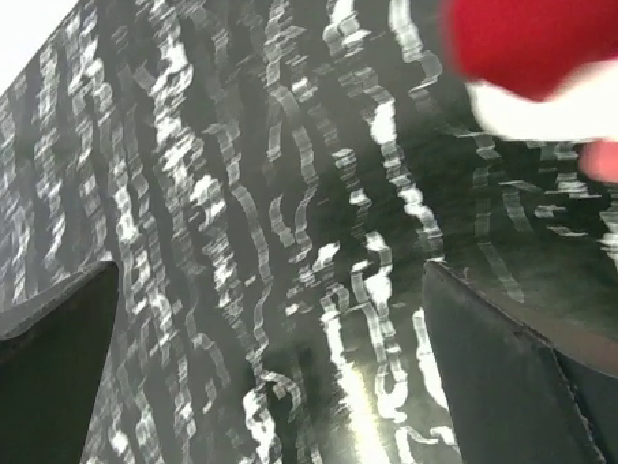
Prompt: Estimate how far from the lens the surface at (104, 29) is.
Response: around 59.3 cm

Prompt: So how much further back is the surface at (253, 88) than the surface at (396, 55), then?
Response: around 8.4 cm

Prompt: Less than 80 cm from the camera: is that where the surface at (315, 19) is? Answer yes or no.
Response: yes

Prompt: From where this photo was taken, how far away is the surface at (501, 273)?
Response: around 31.4 cm

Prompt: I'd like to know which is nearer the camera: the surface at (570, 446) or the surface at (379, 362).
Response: the surface at (570, 446)

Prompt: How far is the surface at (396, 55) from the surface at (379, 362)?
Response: around 20.5 cm

